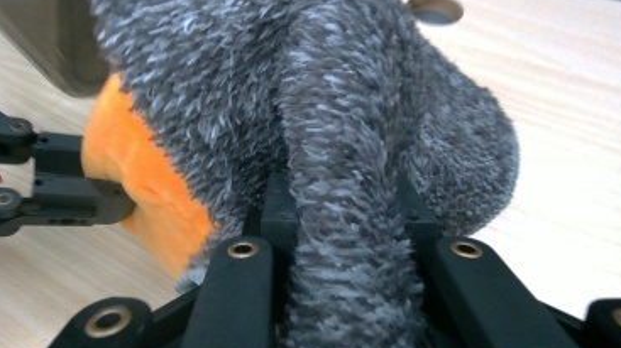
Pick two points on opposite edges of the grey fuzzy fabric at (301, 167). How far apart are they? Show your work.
Actual size ≈ 16.5 cm
Endpoints: (85, 167), (516, 167)
Size in the image = 516 - 85 = 431 px
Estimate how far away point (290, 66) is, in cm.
8.4
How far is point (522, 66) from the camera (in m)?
0.283
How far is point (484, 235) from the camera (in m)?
0.206
